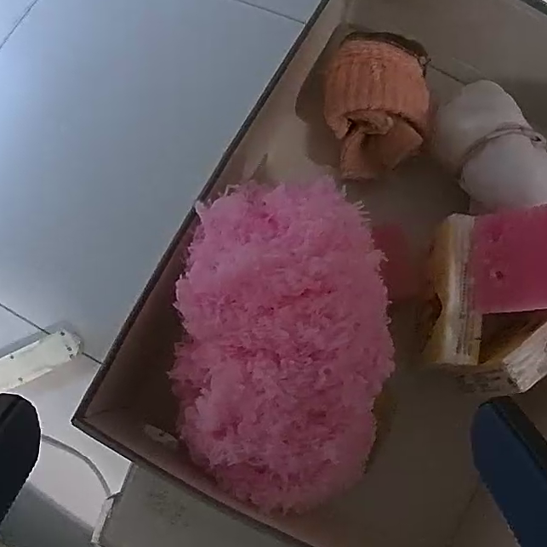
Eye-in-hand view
Answer right or left: where is the pink fluffy ball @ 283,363 relative to the box @ 420,532 in the photo? Answer: left
is a 20 cm opening between the fingers wide enough for the pink fluffy ball? Return a boolean. Answer: true
Assuming the box @ 420,532 stays put, should the pink fluffy ball be carried down or up in the picture to reach it? Answer: down
Along the camera's depth axis, is the pink fluffy ball farther or closer than the box @ 420,532? Answer: closer
